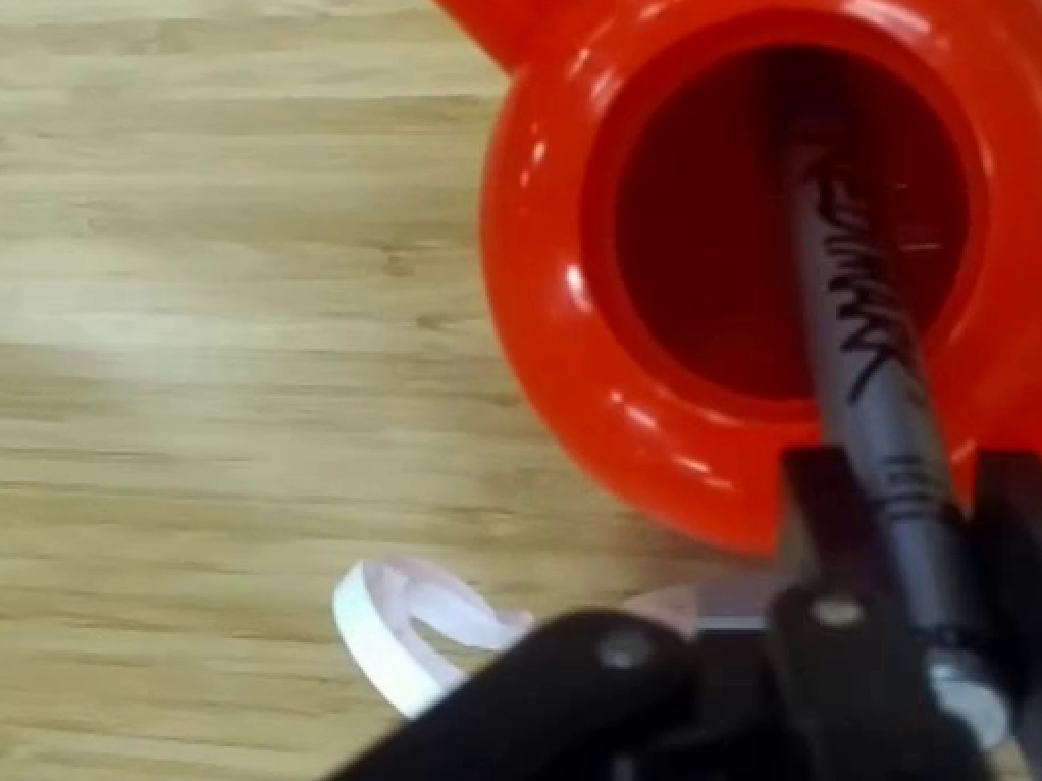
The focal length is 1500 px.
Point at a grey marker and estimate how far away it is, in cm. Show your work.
Position in the image: (877, 419)
Edge pixels: (821, 413), (926, 387)
Apparent size = √((926 − 821)² + (413 − 387)²) = 108 px
True size ≈ 1.3 cm
Depth = focal length × true size ÷ apparent size = 1500 × 1.3 ÷ 108 = 18.1 cm
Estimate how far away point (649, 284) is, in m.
0.218
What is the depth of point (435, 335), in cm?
30.6
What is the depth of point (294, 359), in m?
0.314
